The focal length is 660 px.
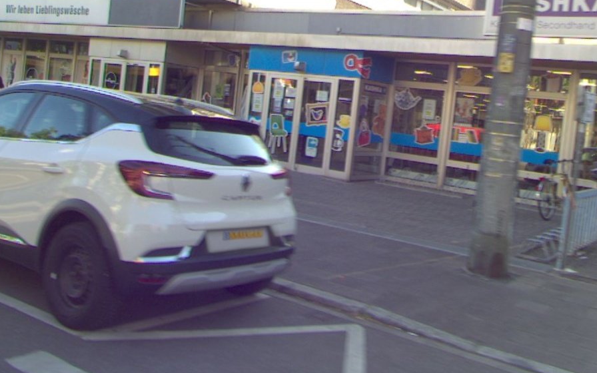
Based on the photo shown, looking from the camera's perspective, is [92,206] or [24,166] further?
[24,166]

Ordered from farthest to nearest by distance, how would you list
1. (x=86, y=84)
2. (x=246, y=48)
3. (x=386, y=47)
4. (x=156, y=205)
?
(x=86, y=84) → (x=246, y=48) → (x=386, y=47) → (x=156, y=205)

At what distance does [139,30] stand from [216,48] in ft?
8.94

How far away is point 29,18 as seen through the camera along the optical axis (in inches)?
846

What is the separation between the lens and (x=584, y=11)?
11021 mm

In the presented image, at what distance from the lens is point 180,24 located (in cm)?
1731

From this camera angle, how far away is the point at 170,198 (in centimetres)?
438

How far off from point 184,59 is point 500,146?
12.8 meters

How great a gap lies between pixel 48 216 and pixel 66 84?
1995cm

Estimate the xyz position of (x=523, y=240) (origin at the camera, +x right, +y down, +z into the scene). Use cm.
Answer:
(337, 78, 964)

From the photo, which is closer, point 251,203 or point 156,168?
point 156,168

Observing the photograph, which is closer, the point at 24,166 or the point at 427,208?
the point at 24,166

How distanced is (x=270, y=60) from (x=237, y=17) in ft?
9.97

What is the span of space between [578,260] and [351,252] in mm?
3191

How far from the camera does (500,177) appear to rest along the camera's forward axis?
695cm

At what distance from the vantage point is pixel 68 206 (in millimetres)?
4643

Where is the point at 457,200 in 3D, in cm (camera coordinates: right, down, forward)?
(326, 28, 1328)

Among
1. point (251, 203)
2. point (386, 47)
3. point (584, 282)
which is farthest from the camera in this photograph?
point (386, 47)

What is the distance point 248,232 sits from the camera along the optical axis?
4794 millimetres

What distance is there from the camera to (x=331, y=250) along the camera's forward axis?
8.02 meters

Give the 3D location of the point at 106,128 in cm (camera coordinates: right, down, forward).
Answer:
(-134, -40, 477)

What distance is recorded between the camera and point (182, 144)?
15.3 ft

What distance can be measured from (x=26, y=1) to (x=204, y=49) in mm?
6936
